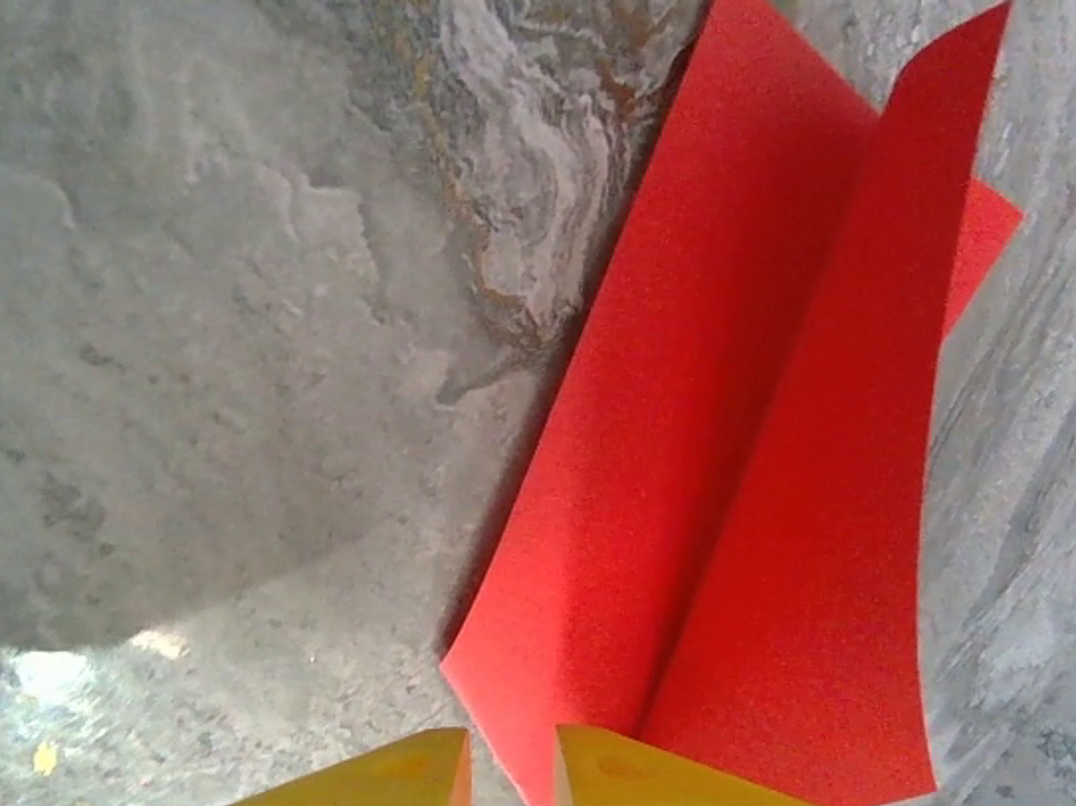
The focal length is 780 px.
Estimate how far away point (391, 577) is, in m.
0.107
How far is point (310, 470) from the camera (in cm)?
9.0
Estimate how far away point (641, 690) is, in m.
0.152
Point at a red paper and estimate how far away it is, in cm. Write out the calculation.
Pixel: (577, 612)
Edge pixels: (509, 774), (806, 46)
Size in the image = sqrt((806 - 509)^2 + (774 - 46)^2) = 786 px
True size: about 13.0 cm
Depth = focal length * true size / size in the image = 780 * 13.0 / 786 = 12.9 cm
